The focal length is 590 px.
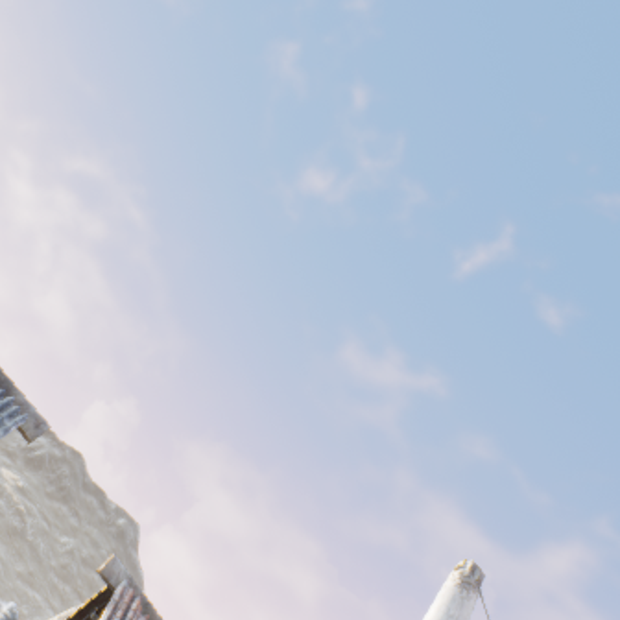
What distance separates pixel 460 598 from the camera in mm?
14711

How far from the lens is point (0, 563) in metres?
68.6

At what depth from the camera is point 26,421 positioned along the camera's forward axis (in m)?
9.64

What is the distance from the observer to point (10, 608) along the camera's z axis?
56.2 feet
